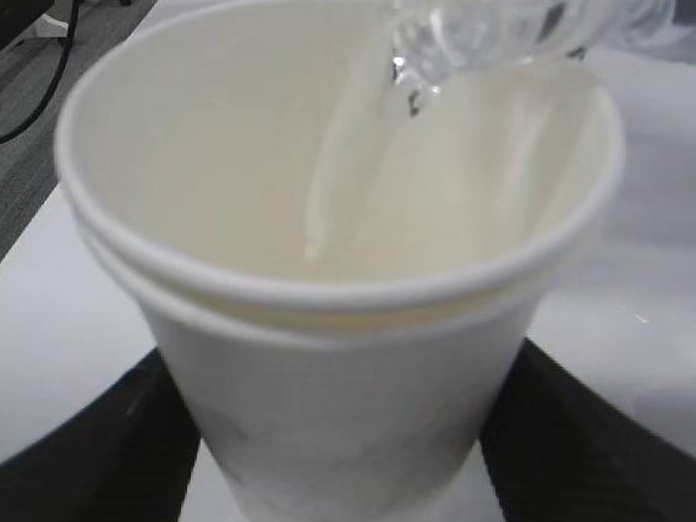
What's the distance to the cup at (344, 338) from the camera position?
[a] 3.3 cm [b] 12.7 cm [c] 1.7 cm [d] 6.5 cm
d
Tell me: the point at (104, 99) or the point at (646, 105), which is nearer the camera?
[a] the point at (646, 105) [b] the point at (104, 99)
b
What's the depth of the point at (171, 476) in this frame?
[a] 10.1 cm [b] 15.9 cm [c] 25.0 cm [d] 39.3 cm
a
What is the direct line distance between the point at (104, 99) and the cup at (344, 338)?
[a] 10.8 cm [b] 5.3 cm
b
